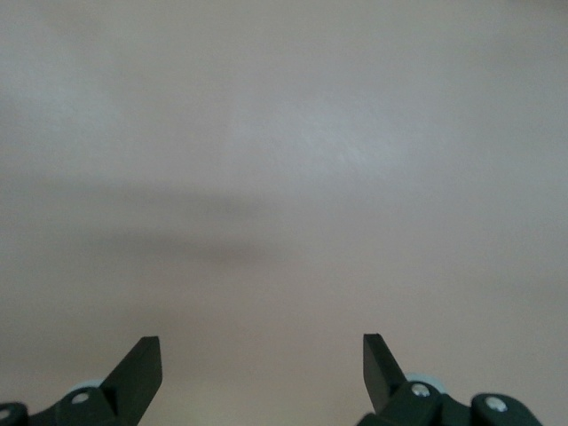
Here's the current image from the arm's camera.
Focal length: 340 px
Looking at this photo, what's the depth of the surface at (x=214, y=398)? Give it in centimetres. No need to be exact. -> 65 centimetres.
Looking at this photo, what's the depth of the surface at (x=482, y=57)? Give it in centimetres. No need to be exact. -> 57 centimetres.
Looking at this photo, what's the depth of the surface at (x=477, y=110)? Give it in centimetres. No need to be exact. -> 58 centimetres.
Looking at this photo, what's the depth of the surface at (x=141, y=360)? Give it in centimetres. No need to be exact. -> 13 centimetres.
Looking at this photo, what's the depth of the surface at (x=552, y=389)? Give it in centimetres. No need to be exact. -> 66 centimetres.
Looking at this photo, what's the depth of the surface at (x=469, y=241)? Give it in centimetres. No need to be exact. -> 62 centimetres.
